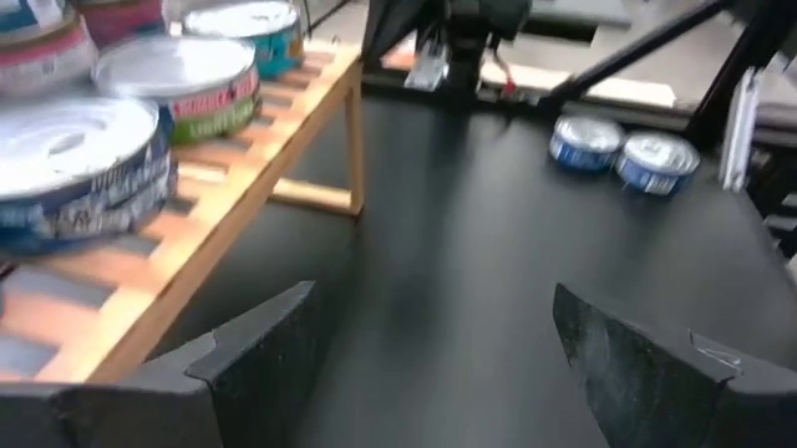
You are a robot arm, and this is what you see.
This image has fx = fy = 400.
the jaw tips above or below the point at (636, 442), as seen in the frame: Above.
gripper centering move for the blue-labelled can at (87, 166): Left 0.138 m and up 0.024 m.
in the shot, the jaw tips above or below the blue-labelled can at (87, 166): Below.
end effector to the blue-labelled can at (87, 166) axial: 0.063 m.
